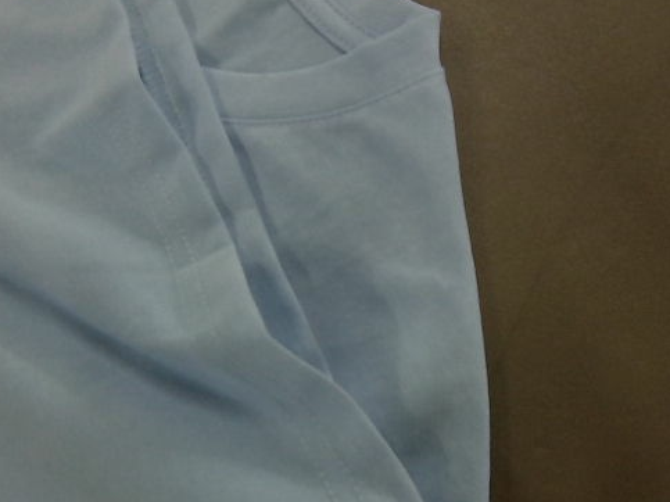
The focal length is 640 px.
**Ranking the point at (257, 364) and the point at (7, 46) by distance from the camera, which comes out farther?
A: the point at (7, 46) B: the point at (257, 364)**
A

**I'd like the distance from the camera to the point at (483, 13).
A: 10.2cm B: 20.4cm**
B

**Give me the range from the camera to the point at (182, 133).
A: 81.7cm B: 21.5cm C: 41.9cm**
B

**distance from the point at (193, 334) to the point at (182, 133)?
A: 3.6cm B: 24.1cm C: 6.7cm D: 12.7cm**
C

